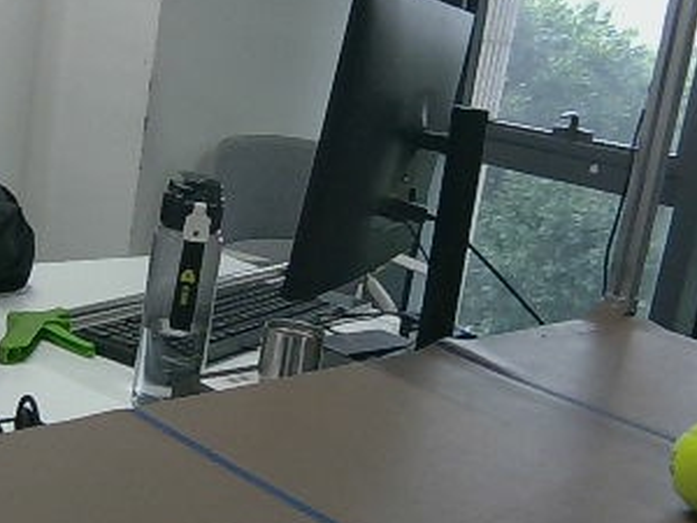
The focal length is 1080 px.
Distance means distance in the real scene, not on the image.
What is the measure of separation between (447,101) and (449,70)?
0.043m

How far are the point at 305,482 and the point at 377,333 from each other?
70.1cm

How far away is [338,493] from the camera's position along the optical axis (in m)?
0.706

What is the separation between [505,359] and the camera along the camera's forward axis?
111.2cm

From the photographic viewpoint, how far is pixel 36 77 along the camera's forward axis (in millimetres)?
2602

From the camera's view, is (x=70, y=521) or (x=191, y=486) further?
(x=191, y=486)

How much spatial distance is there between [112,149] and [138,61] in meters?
0.218

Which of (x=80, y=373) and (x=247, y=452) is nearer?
(x=247, y=452)

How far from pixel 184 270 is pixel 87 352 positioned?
0.225 metres

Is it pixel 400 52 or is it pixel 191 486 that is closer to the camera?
pixel 191 486

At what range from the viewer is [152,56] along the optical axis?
2.387 meters

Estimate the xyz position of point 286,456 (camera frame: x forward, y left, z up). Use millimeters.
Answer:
(750, 43, -135)

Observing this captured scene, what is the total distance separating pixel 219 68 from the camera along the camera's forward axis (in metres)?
2.553

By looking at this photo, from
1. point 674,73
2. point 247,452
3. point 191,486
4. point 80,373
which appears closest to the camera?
point 191,486

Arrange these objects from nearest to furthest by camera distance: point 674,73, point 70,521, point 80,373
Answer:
point 70,521
point 80,373
point 674,73

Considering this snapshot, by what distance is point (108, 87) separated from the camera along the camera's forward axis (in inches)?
97.17

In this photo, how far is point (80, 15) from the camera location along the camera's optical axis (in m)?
2.497

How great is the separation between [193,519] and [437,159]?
31.95 inches

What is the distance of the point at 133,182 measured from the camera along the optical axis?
2.453 m

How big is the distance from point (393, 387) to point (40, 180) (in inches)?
74.12

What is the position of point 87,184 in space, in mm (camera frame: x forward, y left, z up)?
(2534, 623, 183)

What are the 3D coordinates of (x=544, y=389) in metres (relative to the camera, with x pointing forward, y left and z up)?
(1.033, -0.181, -0.119)

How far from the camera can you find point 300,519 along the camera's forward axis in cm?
65.7
